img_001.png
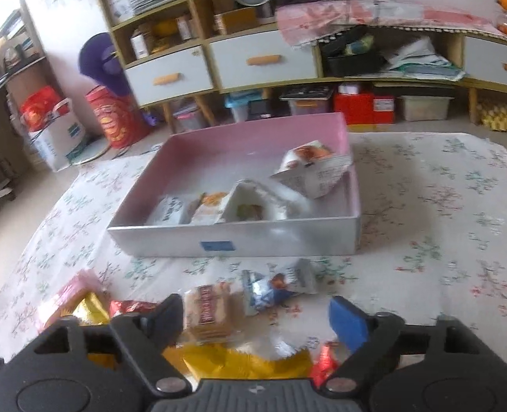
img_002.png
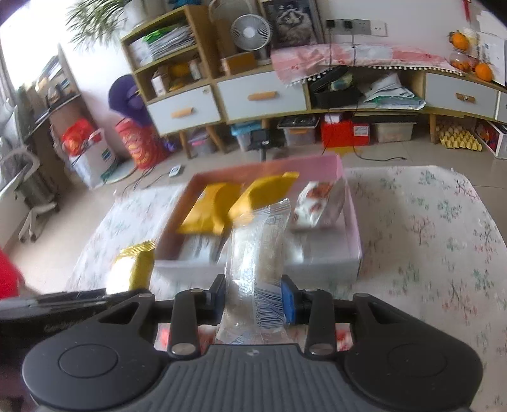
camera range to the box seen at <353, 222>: 24 centimeters
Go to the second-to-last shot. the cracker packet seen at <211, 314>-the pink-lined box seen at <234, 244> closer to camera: The cracker packet
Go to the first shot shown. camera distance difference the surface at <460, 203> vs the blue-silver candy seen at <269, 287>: 4 centimeters
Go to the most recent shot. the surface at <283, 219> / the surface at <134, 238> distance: 34 centimeters
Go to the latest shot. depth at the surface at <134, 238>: 40 centimeters
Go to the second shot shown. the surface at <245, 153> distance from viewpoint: 115 centimeters
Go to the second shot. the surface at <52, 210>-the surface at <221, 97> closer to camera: The surface at <221, 97>
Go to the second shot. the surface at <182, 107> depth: 98 centimeters
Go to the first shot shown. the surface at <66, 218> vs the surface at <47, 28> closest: The surface at <66, 218>
